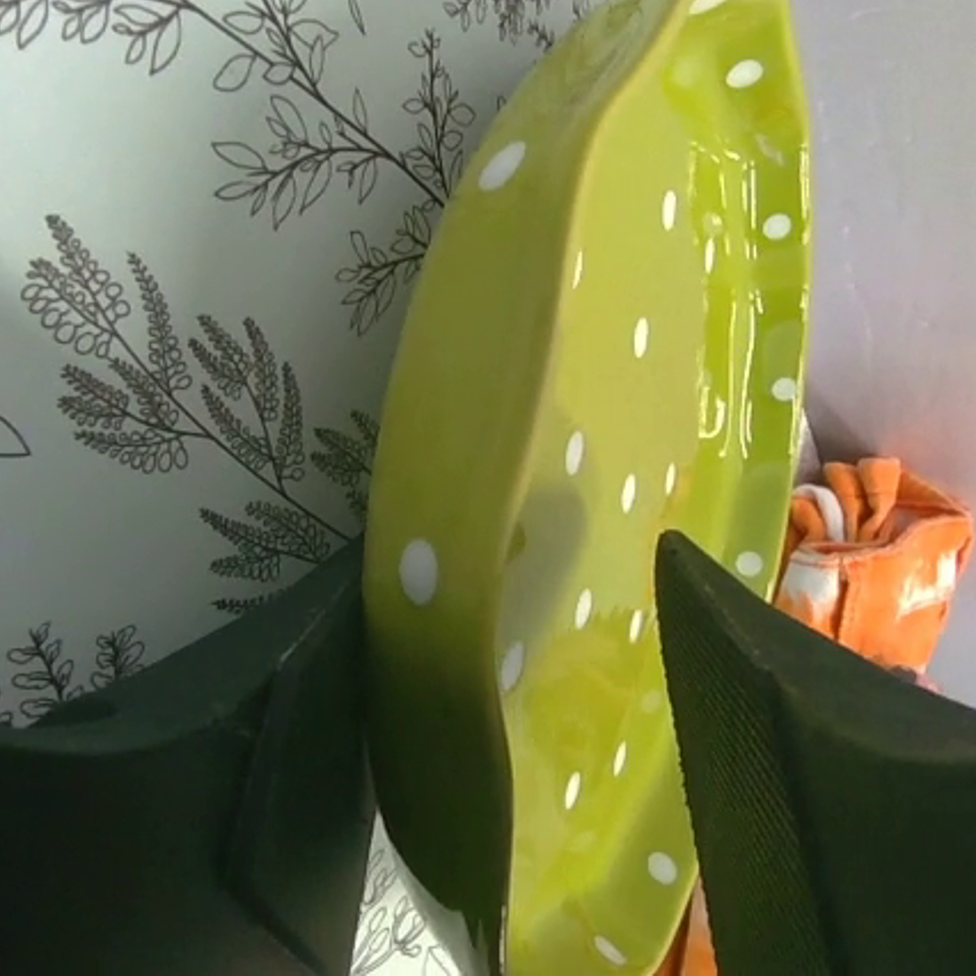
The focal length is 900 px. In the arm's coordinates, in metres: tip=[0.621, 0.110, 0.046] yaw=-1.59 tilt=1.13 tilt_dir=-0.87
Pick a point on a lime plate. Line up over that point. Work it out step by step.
Lime plate: at (594, 381)
Where the gripper would land: (513, 540)
Gap right in the image ≈ 0.028 m
Gap up in the image ≈ 0.023 m
Image right, in the arm's axes = (cos(yaw), sin(yaw)) = (cos(-1.59), sin(-1.59)) = (-0.019, -1.000)
Image up, in the arm's axes = (-sin(yaw), cos(yaw)) = (1.000, -0.019)
Move = gap right * image right + gap up * image up = 0.028 * (-0.019, -1.000) + 0.023 * (1.000, -0.019) = (0.022, -0.028) m
Goal = tip + move = (0.621, 0.110) + (0.022, -0.028) = (0.643, 0.082) m
Distance to move = sqrt(0.022^2 + (-0.028)^2) = 0.036 m
Lined up already (within 0.02 m)? 0.036 >= 0.02, so no
